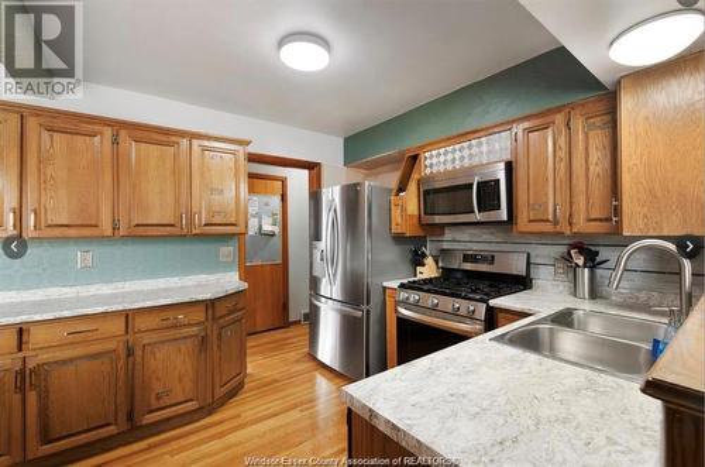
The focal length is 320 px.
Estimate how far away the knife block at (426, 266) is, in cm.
286.3
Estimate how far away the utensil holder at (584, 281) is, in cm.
193.9
